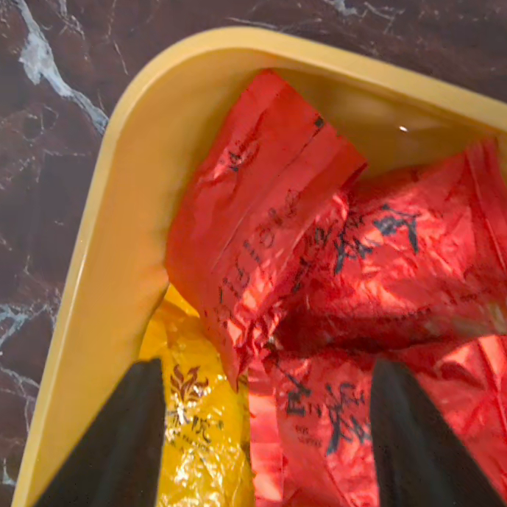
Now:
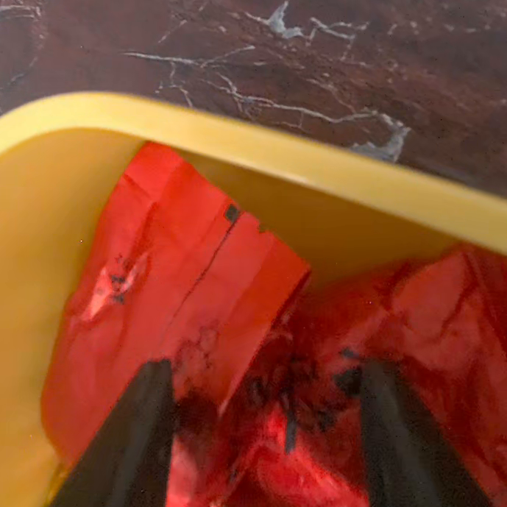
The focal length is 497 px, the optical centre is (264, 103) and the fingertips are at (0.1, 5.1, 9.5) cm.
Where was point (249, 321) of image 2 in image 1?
[321, 190]
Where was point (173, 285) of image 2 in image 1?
[273, 162]
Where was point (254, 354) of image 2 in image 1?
[321, 211]
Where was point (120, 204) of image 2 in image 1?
[241, 109]
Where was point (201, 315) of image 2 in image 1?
[289, 183]
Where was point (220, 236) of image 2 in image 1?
[309, 136]
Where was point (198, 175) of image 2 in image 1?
[297, 95]
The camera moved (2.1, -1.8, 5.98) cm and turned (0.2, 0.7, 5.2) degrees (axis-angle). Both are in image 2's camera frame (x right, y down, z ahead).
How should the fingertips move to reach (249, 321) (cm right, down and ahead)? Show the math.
Same point in image 1: (321, 190)
Lens distortion: small
Corrected for the turn = (321, 190) rotated by (-0.2, -0.7, -5.2) degrees = (323, 186)
Shift in y = 186 - 321 = -135 px
Pixels from centre = 186 - 103 = 83 px
Depth = (focal length × move down - pixels from centre × move ahead) / shift = (497 × (-1.8) - 83 × 5.98) / (-135) = (-894.6 - 496.34) / (-135) = -1390.94 / (-135) = 10.3 cm
Right of the camera ≈ -0.3 cm
Down from the camera ≈ 4.2 cm
Offset = (right, down, depth) - fingertips = (-0.3, 4.2, 10.3) - (0.1, 5.1, 9.5) = (-0.4, -0.9, 0.8) cm
Would the fingertips close on that exact spot? maybe
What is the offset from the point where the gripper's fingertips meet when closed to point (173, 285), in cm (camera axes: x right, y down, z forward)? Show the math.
Same point in image 1: (273, 162)
Lens distortion: small
Corrected for the turn = (273, 162) rotated by (-0.2, -0.7, -5.2) degrees = (272, 163)
Shift in y = 163 - 285 = -122 px
Pixels from centre = 163 - 103 = 60 px
Depth = (focal length × move down - pixels from centre × move ahead) / shift = (497 × (-1.8) - 60 × 5.98) / (-122) = (-894.6 - 358.8) / (-122) = -1253.4 / (-122) = 10.3 cm
Right of the camera ≈ -1.9 cm
Down from the camera ≈ 3.5 cm
Offset = (right, down, depth) - fingertips = (-1.9, 3.5, 10.3) - (0.1, 5.1, 9.5) = (-2.0, -1.6, 0.8) cm
Would the fingertips close on that exact spot? maybe
